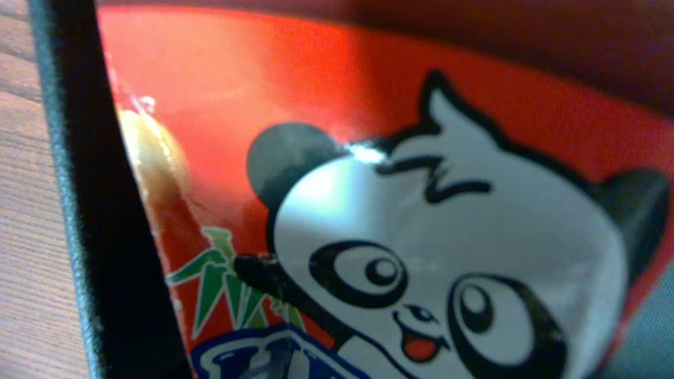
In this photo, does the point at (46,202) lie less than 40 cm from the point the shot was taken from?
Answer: Yes
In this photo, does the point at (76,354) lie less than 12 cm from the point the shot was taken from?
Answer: No
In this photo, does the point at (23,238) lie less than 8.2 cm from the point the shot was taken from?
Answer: No
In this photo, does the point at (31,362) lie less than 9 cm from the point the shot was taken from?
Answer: No
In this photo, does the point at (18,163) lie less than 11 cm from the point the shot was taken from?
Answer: No
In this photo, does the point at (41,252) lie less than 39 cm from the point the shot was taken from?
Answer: Yes
